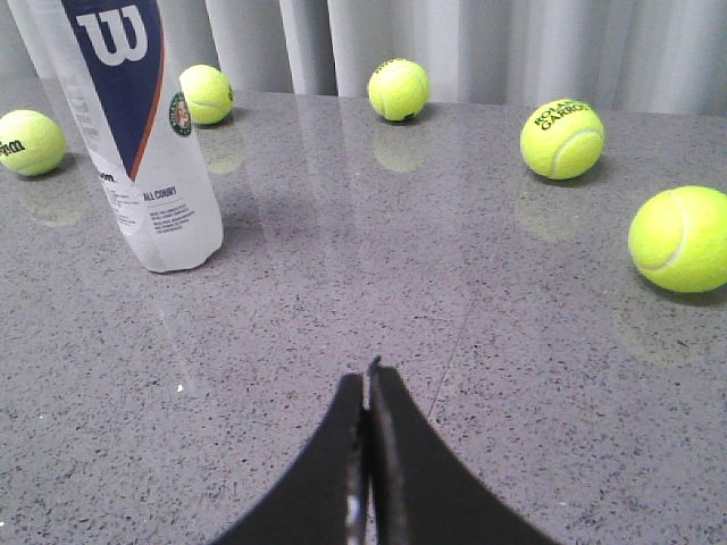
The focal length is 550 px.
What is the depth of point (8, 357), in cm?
36.2
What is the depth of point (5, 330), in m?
0.385
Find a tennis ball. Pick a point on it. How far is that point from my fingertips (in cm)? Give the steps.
Where the fingertips would meet: at (371, 411), depth ≈ 11.7 cm
Tennis ball: at (561, 136), depth ≈ 43.8 cm
Forward = object depth - fingertip depth = 43.8 - 11.7 = 32.1 cm
Right of the fingertips ≈ 15.1 cm
Down from the fingertips ≈ -12.9 cm
Total distance = √(forward² + right² + down²) = √(32.1² + 15.1² + (-12.9)²) = 37.7 cm
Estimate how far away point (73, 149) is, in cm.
65.1
